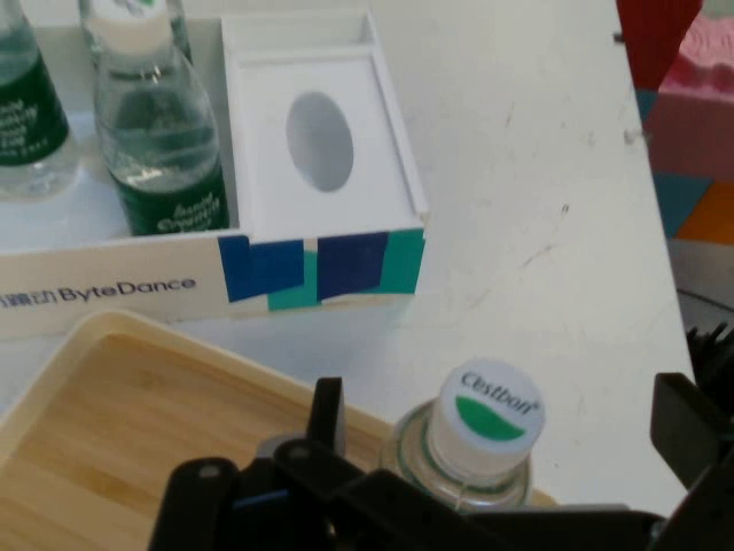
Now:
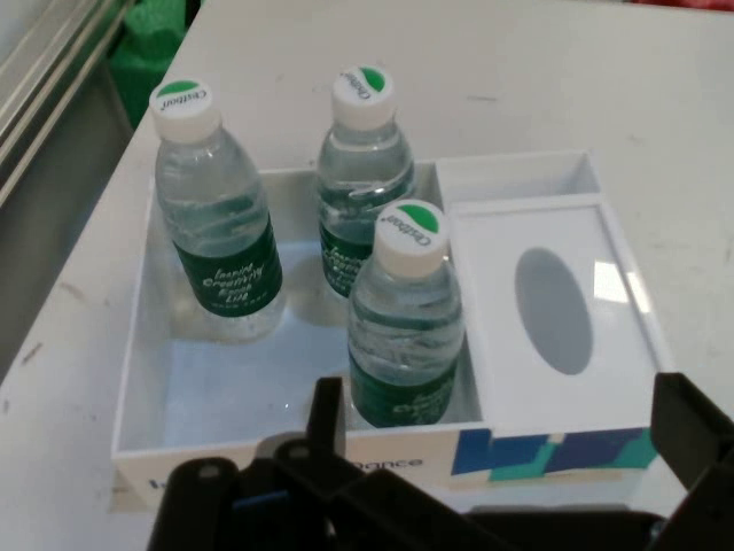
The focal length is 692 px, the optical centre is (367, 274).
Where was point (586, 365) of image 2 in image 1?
[344, 183]
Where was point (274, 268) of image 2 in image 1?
[55, 117]
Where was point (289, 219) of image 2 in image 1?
[83, 85]
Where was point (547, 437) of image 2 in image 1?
[302, 244]
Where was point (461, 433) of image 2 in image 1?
[219, 241]
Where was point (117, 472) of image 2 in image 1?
out of view
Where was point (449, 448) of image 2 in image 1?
[216, 265]
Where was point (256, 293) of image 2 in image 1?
[33, 138]
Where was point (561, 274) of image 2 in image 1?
[331, 113]
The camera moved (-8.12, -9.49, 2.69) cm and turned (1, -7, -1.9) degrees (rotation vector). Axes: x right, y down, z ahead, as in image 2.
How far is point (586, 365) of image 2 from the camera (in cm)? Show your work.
Same point in image 1: (344, 183)
Lens distortion: small
Corrected for the turn = (344, 183) rotated by (-1, 7, 1.9) degrees = (432, 196)
Parallax in y = 196 - 365 = -169 px
Pixels from centre = 196 - 274 = -78 px
Depth = (focal length * move down - pixels from centre * move ahead) / parallax = (692 * (-9.49) - (-78) * 2.69) / (-169) = (-6567.08 - (-209.82)) / (-169) = -6357.26 / (-169) = 37.6 cm
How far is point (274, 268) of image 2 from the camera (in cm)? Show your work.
Same point in image 1: (55, 117)
Lens distortion: small
Corrected for the turn = (55, 117) rotated by (-1, 7, 1.9) degrees = (158, 128)
Parallax in y = 128 - 268 = -140 px
Pixels from centre = 128 - 274 = -146 px
Depth = (focal length * move down - pixels from centre * move ahead) / parallax = (692 * (-9.49) - (-146) * 2.69) / (-140) = (-6567.08 - (-392.74)) / (-140) = -6174.34 / (-140) = 44.1 cm
